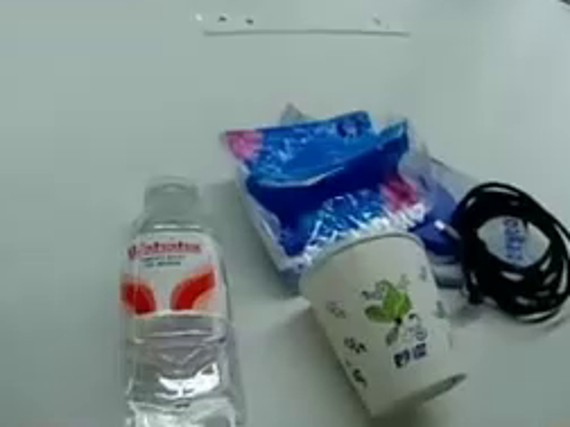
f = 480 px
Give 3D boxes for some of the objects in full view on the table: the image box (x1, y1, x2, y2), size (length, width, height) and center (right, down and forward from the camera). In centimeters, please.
white paper cup: [301, 233, 466, 416]; [8.1, 5.7, 6.2]; [4.4, 6.5, 23.3] cm

